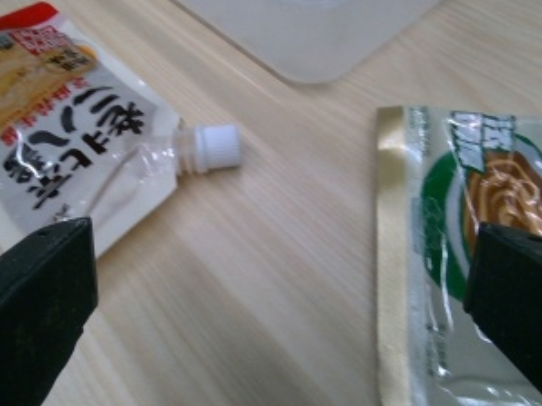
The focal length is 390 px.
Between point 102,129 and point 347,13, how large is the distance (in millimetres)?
141

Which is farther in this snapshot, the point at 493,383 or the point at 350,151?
the point at 350,151

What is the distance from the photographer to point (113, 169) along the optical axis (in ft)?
0.49

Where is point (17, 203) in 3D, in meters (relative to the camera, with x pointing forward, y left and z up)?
(0.149, 0.102, 0.000)

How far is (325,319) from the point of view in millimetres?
139

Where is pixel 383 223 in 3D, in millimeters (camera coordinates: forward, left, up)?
(150, -42, -8)

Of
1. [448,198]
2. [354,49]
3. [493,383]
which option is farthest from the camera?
[354,49]

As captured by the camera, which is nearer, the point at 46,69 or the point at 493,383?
the point at 493,383

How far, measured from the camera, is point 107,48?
0.21 m

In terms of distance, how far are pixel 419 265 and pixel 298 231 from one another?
0.147 feet

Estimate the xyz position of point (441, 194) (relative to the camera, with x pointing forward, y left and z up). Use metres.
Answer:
(0.148, -0.062, 0.003)

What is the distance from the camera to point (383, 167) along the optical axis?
0.16 m

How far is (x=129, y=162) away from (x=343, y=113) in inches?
3.84

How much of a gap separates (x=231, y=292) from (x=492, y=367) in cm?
8.7

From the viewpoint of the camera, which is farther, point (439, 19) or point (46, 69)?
point (439, 19)

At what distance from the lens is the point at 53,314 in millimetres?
67

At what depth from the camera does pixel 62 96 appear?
16.7 centimetres

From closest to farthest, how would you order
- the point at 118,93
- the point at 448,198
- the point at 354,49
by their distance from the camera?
the point at 448,198 < the point at 118,93 < the point at 354,49

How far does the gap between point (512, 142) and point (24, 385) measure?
0.17 m

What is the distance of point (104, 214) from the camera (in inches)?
5.67

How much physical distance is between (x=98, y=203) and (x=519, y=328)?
133 mm

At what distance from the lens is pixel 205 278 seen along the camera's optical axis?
0.15 m

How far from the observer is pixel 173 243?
0.15 metres
